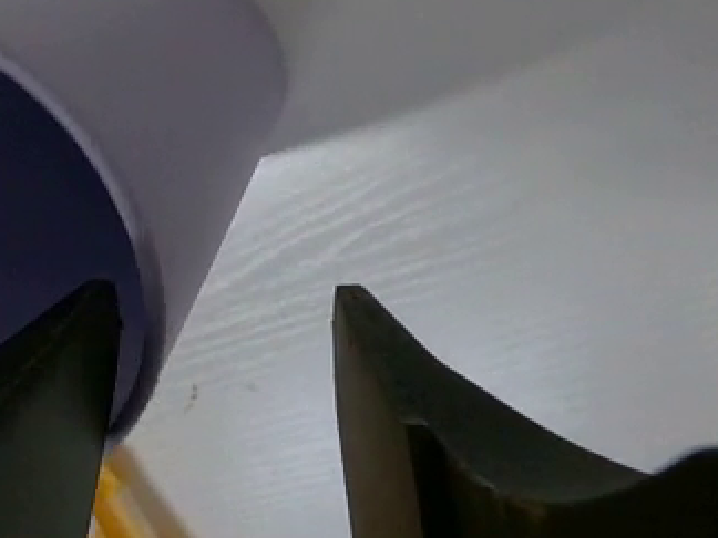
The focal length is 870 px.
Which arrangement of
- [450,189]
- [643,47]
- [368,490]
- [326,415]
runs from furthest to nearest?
[326,415]
[450,189]
[643,47]
[368,490]

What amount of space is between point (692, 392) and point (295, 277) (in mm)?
114

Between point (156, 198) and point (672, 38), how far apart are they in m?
0.144

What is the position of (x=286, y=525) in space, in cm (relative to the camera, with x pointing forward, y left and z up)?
(30.4, 2.5, -8.7)

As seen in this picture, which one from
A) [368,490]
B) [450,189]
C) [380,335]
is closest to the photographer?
[368,490]

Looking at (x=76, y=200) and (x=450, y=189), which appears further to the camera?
(x=450, y=189)

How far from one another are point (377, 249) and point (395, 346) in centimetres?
14.2

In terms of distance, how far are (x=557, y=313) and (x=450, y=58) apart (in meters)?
0.077

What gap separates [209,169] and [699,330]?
0.150m

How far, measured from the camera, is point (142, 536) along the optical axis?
310 mm

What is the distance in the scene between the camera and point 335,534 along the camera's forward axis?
30.1 centimetres

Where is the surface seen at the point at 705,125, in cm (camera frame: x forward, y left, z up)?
(22.1, -8.4, 3.6)

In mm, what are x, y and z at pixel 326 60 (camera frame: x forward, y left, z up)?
(232, 9, 56)

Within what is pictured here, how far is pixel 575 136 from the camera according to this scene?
22.8 cm

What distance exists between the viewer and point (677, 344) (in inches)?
9.74

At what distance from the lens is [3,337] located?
0.604 feet

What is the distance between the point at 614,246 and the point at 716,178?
0.030 m

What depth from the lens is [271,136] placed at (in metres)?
0.244

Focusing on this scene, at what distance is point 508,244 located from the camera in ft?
0.803

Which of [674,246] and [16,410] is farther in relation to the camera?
[674,246]

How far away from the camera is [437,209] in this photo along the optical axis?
245 mm

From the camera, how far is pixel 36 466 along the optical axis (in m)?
0.087

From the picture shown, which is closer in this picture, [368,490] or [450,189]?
[368,490]
